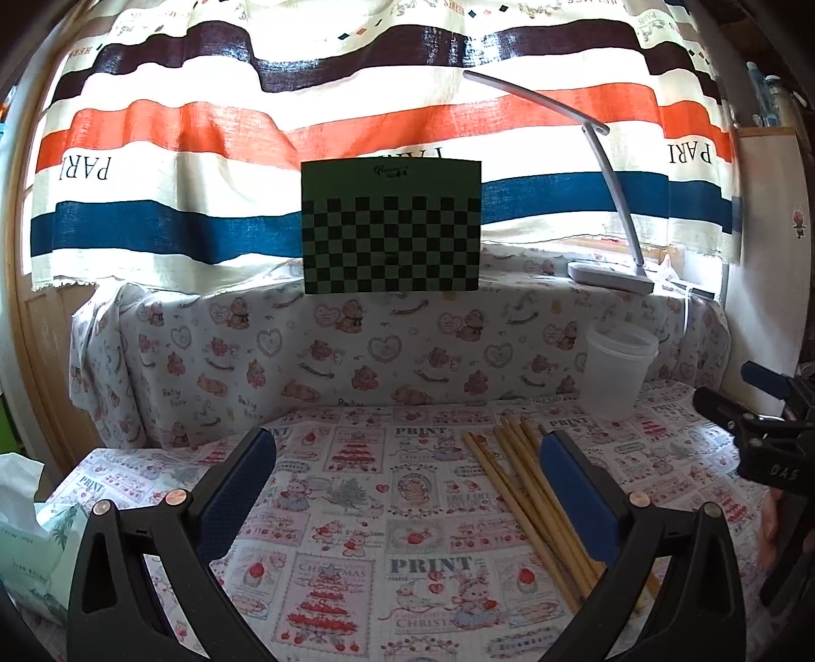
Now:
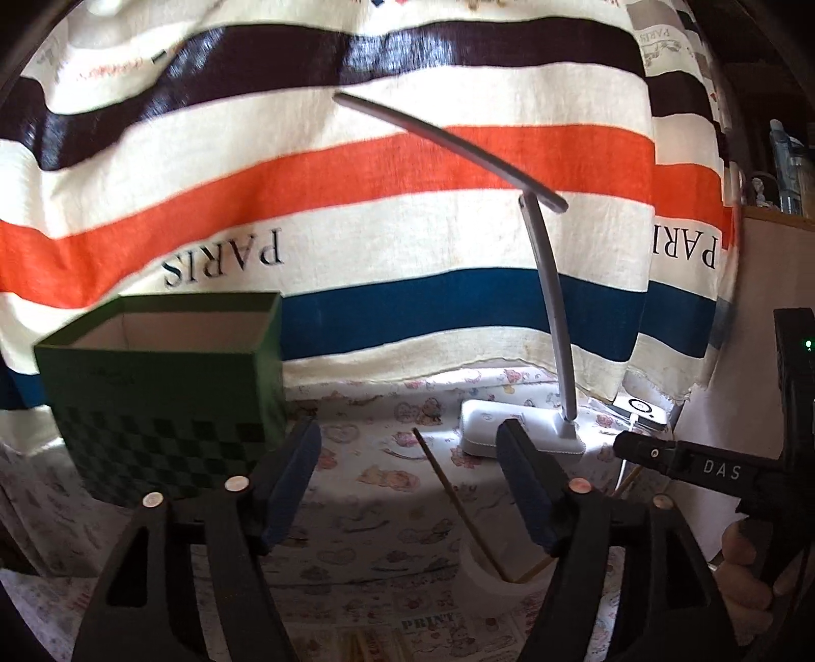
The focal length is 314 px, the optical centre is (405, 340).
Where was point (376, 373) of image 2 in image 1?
[510, 236]
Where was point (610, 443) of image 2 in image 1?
[673, 296]
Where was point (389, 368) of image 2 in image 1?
[518, 233]
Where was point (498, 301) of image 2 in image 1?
[580, 194]
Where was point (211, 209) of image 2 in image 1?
[401, 129]
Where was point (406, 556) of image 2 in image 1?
[546, 364]
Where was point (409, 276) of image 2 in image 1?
[525, 175]
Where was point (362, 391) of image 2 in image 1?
[502, 249]
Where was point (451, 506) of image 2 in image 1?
[576, 306]
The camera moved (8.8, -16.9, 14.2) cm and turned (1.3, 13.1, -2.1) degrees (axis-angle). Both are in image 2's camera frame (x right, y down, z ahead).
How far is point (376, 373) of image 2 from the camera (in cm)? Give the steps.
In image 1: (510, 236)
Lens distortion: too large to triangulate
Depth by eye ≈ 31.2 cm
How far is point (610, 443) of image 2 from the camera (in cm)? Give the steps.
In image 1: (673, 296)
Lens distortion: too large to triangulate
Depth by eye ≈ 30.1 cm
